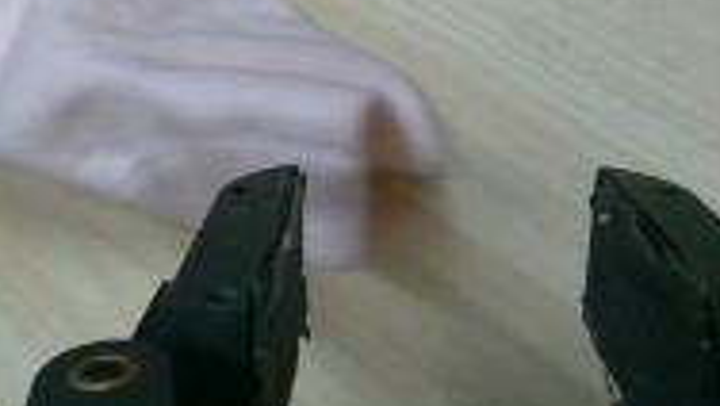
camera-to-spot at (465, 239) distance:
146 mm
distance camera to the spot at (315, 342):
147 mm
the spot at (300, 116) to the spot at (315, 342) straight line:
41 mm
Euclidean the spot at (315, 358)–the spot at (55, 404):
84 mm
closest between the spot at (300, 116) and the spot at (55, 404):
The spot at (55, 404)
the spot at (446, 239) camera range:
147 mm
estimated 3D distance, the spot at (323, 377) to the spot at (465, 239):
34 mm
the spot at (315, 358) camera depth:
146 mm
